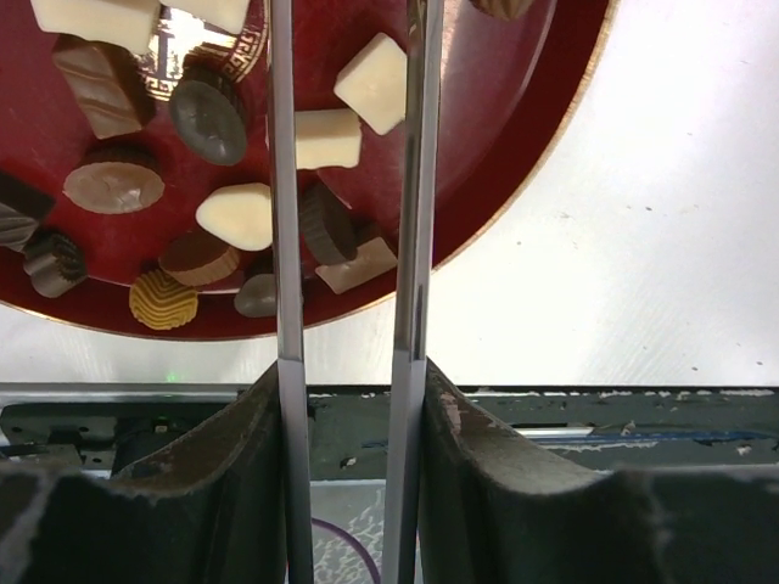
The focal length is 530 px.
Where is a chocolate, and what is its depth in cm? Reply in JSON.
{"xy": [96, 66], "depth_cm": 17.7}
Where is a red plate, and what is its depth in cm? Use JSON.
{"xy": [21, 130], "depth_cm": 20.6}
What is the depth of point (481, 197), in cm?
23.2
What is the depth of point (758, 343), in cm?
36.1
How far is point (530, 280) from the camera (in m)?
0.297
